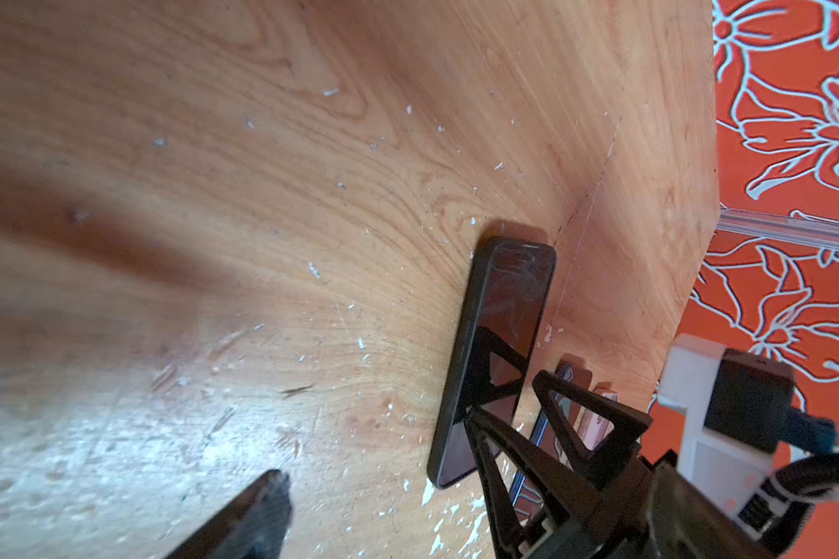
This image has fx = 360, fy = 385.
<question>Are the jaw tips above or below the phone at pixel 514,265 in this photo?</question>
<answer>Below.</answer>
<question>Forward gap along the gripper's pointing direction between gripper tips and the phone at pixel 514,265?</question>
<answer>5.4 in.</answer>
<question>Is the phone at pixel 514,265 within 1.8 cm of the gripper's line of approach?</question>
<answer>No.</answer>
